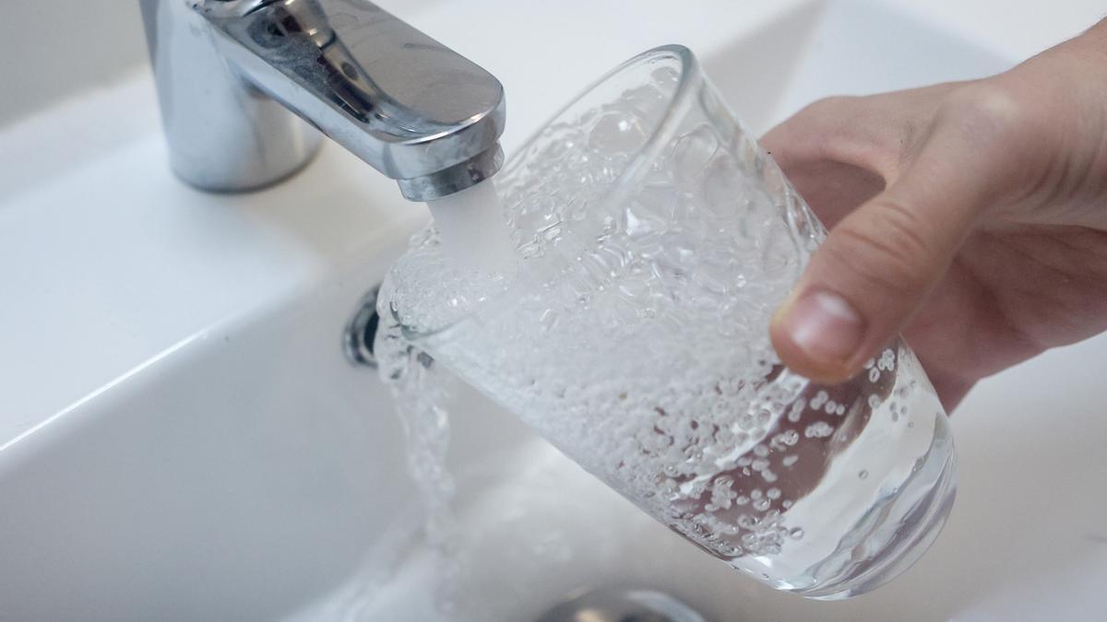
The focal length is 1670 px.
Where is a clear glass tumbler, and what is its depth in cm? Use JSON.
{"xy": [686, 342], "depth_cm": 35.1}
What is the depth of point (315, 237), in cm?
46.8
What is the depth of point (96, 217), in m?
0.477
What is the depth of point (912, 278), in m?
0.353
